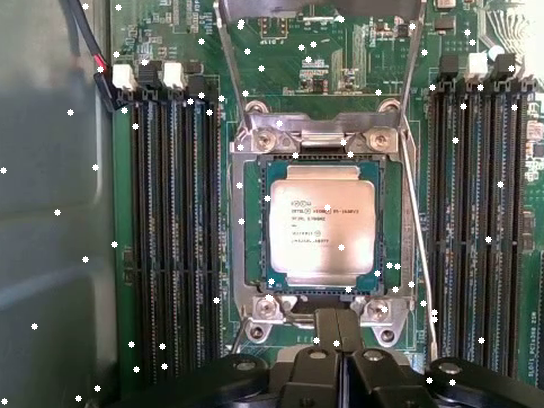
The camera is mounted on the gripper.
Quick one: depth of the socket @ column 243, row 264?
19 centimetres
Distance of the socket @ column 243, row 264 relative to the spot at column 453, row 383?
11 centimetres
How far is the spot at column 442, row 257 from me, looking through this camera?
18 centimetres
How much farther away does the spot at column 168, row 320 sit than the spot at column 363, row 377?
10 centimetres
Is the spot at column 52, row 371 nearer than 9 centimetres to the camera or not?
no
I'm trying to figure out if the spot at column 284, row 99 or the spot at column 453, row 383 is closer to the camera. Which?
the spot at column 453, row 383
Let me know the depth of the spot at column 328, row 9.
18 centimetres
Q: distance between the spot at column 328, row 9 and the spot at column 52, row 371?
18 centimetres
